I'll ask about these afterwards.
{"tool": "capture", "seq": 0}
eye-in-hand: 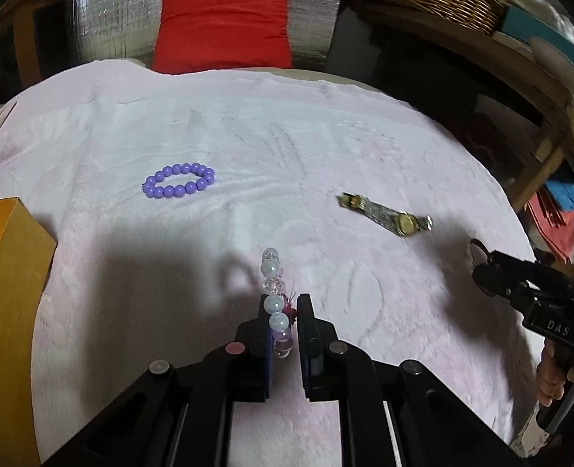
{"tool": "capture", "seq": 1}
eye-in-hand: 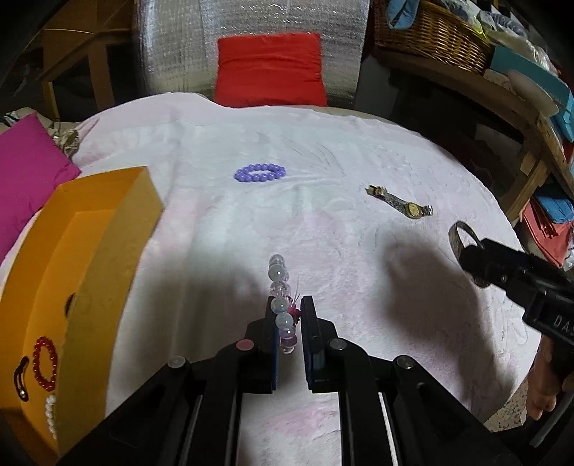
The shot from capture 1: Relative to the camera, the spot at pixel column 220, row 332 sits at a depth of fifteen centimetres.
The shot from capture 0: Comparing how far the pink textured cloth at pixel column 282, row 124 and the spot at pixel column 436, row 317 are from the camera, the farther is the pink textured cloth at pixel column 282, row 124.
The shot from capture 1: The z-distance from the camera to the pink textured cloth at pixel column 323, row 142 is thirty-five centimetres.
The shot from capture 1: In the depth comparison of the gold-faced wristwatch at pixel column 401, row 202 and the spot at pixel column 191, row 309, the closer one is the spot at pixel column 191, row 309.
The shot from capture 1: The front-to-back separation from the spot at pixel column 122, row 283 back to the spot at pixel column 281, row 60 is forty-three centimetres.
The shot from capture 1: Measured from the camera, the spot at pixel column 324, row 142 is thirty-six centimetres away.
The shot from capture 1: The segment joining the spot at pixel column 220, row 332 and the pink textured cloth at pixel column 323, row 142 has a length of thirty-four centimetres.
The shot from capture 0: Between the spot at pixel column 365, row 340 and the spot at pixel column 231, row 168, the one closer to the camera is the spot at pixel column 365, row 340.
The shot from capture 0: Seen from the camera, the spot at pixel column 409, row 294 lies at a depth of seventeen centimetres.
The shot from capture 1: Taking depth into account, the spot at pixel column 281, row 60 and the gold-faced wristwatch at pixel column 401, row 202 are seventy-two centimetres apart.
